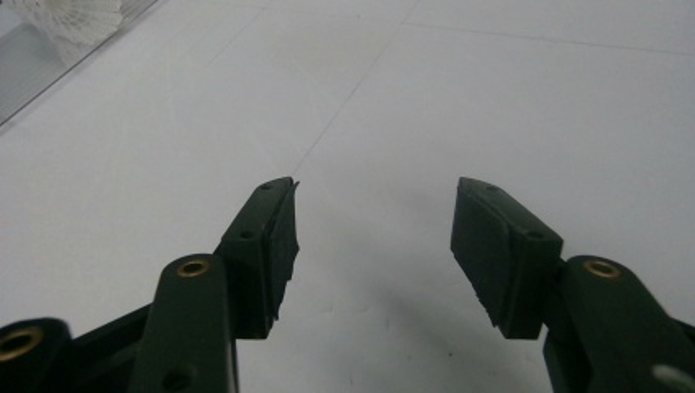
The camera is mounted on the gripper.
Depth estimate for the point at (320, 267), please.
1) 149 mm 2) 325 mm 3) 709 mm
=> 1)
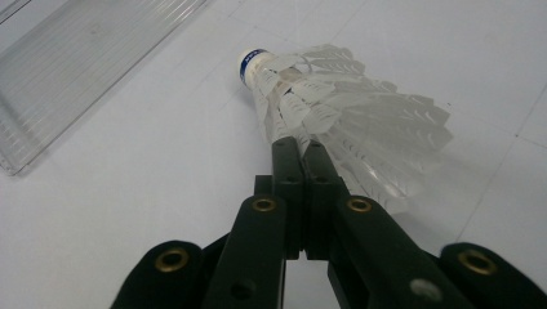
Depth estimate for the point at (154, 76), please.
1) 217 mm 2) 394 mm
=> 1)
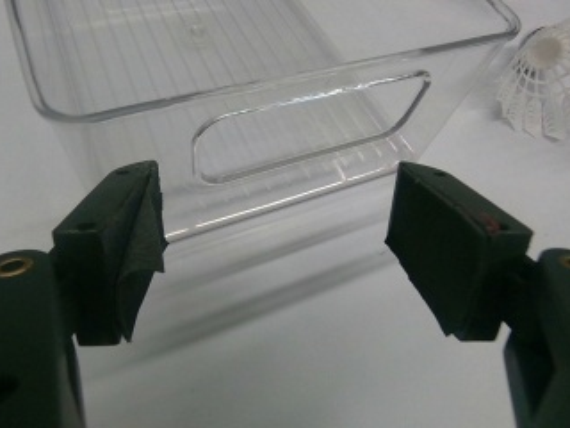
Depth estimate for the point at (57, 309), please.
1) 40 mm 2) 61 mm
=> 2)
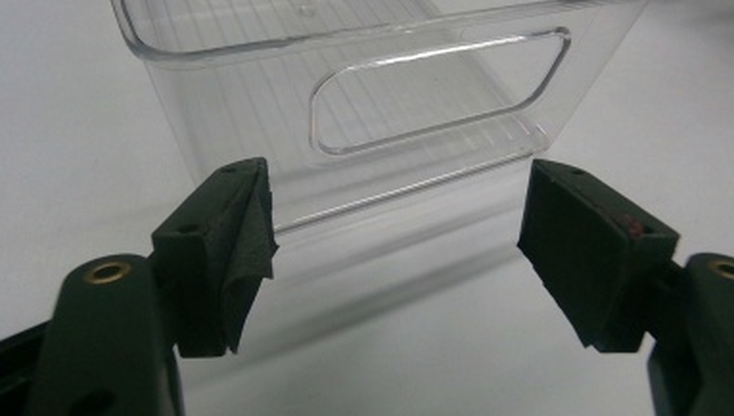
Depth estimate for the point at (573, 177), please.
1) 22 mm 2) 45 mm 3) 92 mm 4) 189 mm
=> 3)
